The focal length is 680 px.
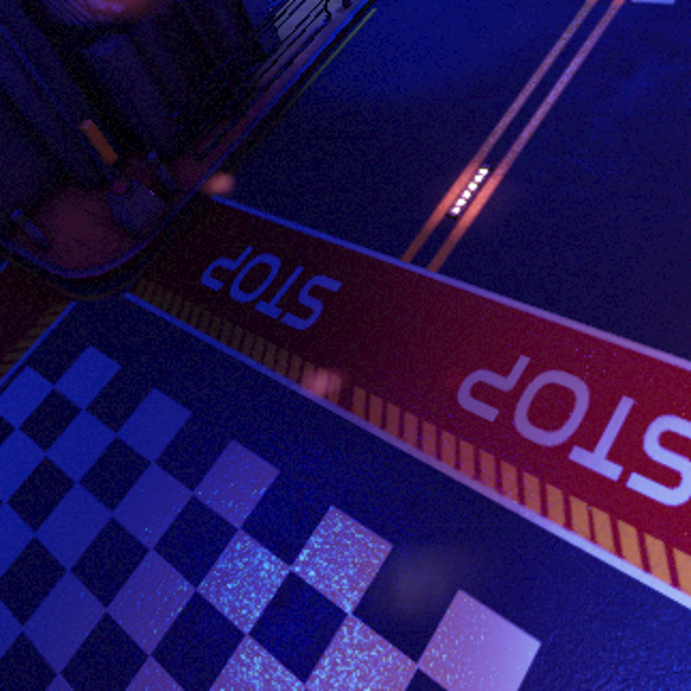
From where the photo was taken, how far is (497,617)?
8029 mm

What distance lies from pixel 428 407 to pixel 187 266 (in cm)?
531

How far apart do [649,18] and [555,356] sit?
7.21 meters

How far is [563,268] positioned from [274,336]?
4.37 meters

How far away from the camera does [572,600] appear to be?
795 cm

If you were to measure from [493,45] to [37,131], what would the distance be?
923 cm

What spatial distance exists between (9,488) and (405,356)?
6540 mm

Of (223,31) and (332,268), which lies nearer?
(332,268)

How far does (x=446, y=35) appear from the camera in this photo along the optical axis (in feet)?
45.2

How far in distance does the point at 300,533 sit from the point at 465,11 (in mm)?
11064

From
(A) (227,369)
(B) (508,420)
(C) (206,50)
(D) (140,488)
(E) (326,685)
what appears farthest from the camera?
(C) (206,50)

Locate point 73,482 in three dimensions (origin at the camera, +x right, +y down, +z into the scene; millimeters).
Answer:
(-4202, 2056, 10348)

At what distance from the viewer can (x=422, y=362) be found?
990 cm

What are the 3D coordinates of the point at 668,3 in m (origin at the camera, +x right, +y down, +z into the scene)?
(5.74, -6.22, 12.49)

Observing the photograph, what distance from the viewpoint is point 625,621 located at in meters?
7.73

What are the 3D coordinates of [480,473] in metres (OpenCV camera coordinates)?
(1.58, 1.50, 8.88)

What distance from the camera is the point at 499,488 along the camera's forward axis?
8730 mm

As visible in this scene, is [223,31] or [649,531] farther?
[223,31]

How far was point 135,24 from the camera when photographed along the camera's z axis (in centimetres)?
1220

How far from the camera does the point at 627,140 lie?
11.1m

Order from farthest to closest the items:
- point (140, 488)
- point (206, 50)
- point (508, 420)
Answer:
point (206, 50)
point (140, 488)
point (508, 420)

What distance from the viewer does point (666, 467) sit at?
27.6 feet

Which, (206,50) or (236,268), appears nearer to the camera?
(236,268)
